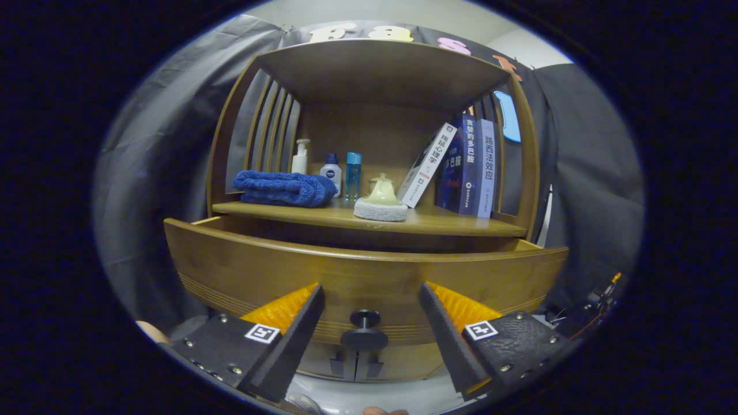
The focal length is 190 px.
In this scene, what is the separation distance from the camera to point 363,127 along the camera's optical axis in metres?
0.545

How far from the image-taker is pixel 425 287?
13.0 cm

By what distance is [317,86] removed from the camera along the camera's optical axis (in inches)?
15.67

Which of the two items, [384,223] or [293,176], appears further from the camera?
[293,176]

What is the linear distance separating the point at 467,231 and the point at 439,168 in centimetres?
35.4

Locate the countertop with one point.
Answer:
(438, 222)

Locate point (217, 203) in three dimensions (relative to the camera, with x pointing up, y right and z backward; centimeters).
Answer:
(2.4, -26.8, -24.3)

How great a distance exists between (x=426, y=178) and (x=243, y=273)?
39.0 centimetres

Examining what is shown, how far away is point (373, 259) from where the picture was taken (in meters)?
0.138

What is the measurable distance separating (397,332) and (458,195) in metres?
0.351

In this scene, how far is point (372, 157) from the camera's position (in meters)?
0.566

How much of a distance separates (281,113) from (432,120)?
47.0 cm

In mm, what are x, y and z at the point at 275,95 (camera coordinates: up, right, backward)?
(342, -244, -328)

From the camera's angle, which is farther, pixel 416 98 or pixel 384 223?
pixel 416 98

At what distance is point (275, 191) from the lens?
0.929 feet

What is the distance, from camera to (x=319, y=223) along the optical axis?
23.5cm

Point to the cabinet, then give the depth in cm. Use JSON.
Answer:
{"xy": [375, 75], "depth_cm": 34.6}

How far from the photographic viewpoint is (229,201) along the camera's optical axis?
0.902 ft

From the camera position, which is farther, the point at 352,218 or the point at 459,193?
the point at 459,193
